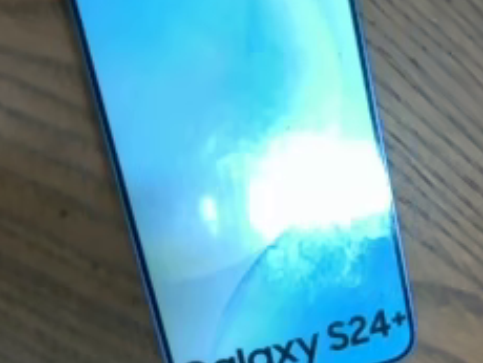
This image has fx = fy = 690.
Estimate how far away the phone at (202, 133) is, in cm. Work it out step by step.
Real size ≈ 7.6 cm
Edges: (110, 153), (372, 97)
Size in pixels = √((372 − 110)² + (153 − 97)²) = 268 px
Distance from the camera = focal length × real size ÷ size in pixels = 690 × 7.6 ÷ 268 = 19.6 cm
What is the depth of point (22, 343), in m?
0.20
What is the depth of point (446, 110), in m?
0.21
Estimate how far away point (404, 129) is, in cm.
20.9
